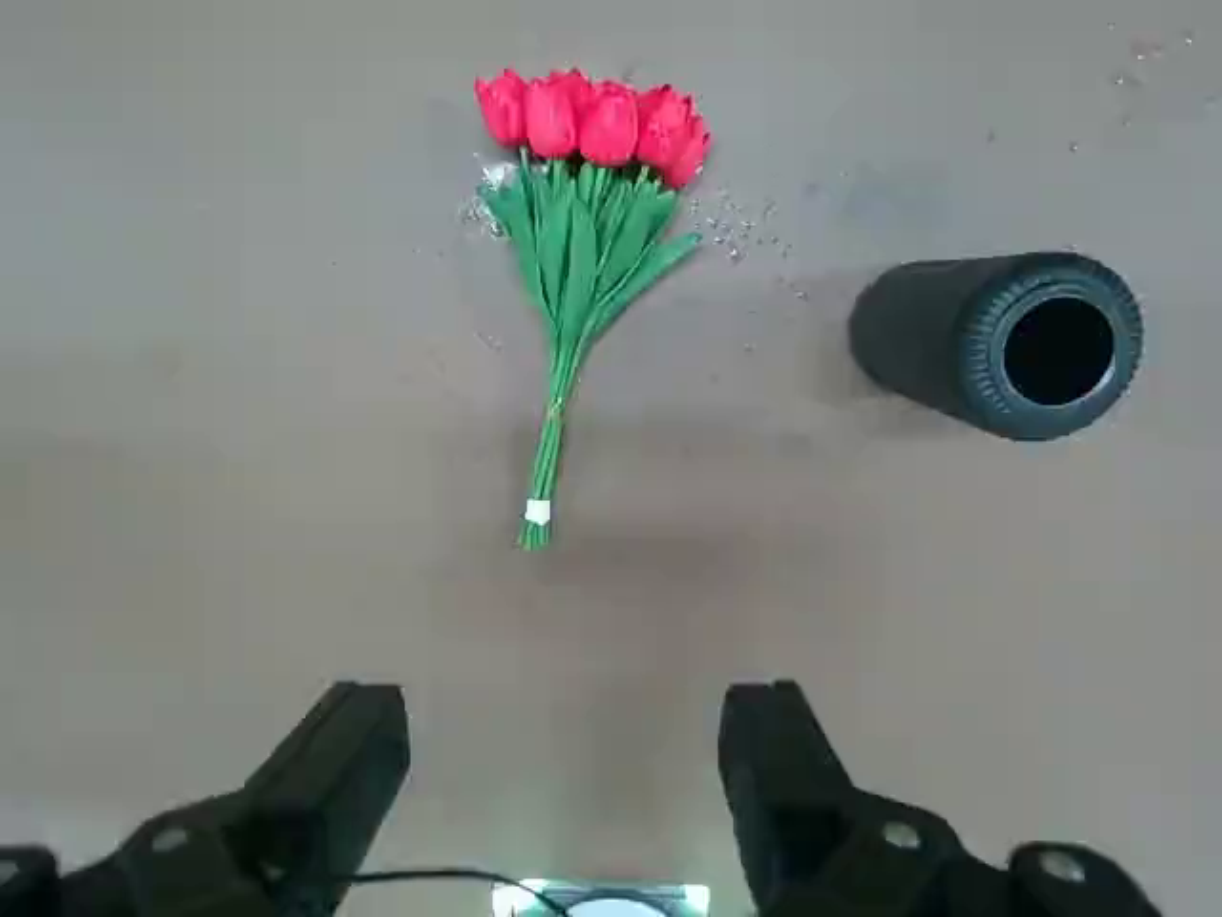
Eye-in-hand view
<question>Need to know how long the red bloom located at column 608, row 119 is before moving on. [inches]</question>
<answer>~2.3 in</answer>
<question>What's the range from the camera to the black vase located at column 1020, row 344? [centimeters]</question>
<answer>~37.6 cm</answer>
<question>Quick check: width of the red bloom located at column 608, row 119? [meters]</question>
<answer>~0.036 m</answer>
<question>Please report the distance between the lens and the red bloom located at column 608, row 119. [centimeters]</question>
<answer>~47.6 cm</answer>
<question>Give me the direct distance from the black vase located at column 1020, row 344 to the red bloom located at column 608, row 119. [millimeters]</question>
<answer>~286 mm</answer>
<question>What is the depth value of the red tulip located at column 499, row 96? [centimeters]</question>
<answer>~48.7 cm</answer>
